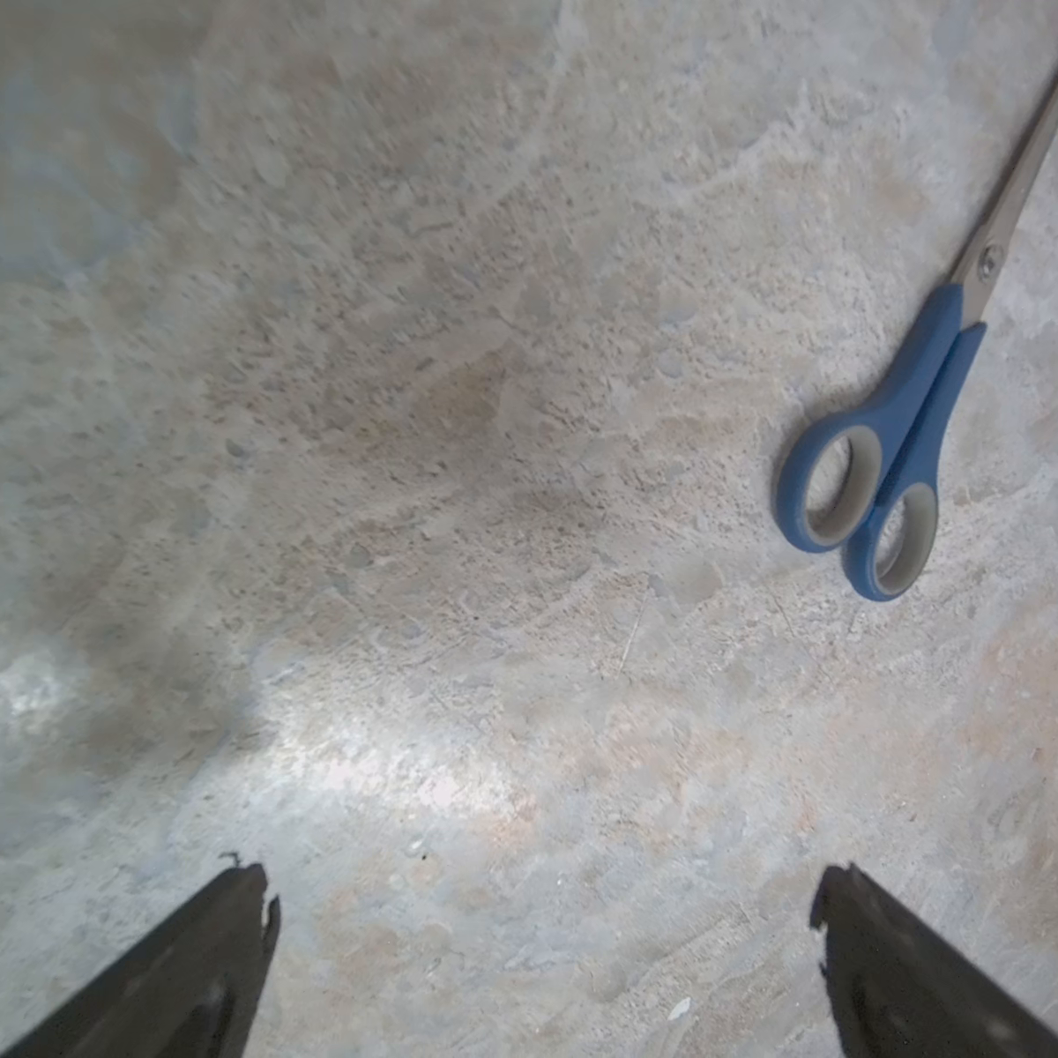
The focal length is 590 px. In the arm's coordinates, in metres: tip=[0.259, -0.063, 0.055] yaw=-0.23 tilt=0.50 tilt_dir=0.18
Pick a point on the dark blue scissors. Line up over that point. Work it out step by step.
Dark blue scissors: pixel (896, 428)
Going straight down, the gripper lands at: (457, 740)
Offset right in the picture ~ 0.122 m
Offset up in the picture ~ 0.061 m
Picture right, in the arm's axes = (cos(yaw), sin(yaw)) = (cos(-0.23), sin(-0.23)) = (0.974, -0.228)
Picture up, in the arm's axes = (-sin(yaw), cos(yaw)) = (0.228, 0.974)
Move = offset right * picture right + offset up * picture up = 0.122 * (0.974, -0.228) + 0.061 * (0.228, 0.974) = (0.133, 0.032) m
Goal = tip + move = (0.259, -0.063) + (0.133, 0.032) = (0.392, -0.031) m
Length of the move = sqrt(0.133**2 + 0.032**2) = 0.137 m
Lined up before the move (within 0.02 m)? 0.137 >= 0.02, so no
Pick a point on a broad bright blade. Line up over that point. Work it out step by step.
Broad bright blade: pixel (978, 270)
Going straight down, the gripper lands at: (457, 740)
Offset right in the picture ~ 0.149 m
Offset up in the picture ~ 0.101 m
Picture right, in the arm's axes = (cos(yaw), sin(yaw)) = (cos(-0.23), sin(-0.23)) = (0.974, -0.228)
Picture up, in the arm's axes = (-sin(yaw), cos(yaw)) = (0.228, 0.974)
Move = offset right * picture right + offset up * picture up = 0.149 * (0.974, -0.228) + 0.101 * (0.228, 0.974) = (0.168, 0.064) m
Goal = tip + move = (0.259, -0.063) + (0.168, 0.064) = (0.427, 0.001) m
Length of the move = sqrt(0.168**2 + 0.064**2) = 0.180 m
Lined up before the move (within 0.02 m)? 0.180 >= 0.02, so no
